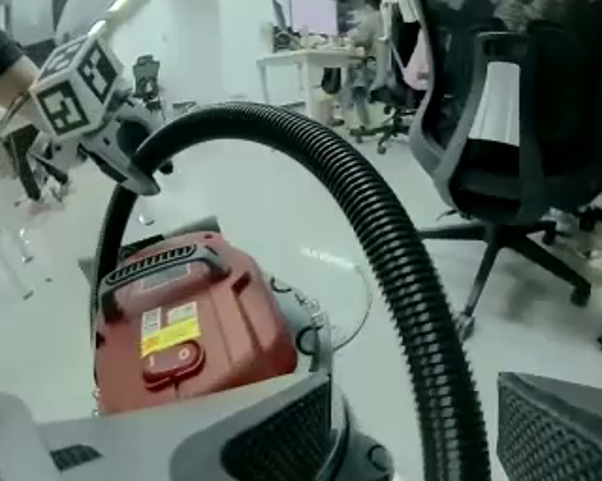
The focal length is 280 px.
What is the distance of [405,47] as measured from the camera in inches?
65.58

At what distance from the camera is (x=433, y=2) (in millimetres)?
448

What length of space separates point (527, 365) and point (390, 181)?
1296 millimetres

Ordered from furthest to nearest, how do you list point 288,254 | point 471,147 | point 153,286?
1. point 288,254
2. point 471,147
3. point 153,286

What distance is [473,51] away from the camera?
444 mm

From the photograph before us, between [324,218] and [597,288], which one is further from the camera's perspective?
[324,218]

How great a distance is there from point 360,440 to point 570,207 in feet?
2.10

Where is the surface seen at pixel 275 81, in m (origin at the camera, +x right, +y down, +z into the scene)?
(-0.550, -2.609, 4.568)

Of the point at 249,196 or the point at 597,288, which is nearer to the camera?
the point at 597,288

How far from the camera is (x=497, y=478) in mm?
357

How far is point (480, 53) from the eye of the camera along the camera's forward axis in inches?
15.77

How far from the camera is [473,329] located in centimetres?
64.5

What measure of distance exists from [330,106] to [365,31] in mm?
1011

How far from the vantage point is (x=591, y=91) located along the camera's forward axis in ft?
1.01

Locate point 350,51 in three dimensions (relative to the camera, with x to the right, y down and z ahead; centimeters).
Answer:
(29.6, -148.0, 198.6)

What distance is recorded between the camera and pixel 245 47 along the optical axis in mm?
4020

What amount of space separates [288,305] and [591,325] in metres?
0.84
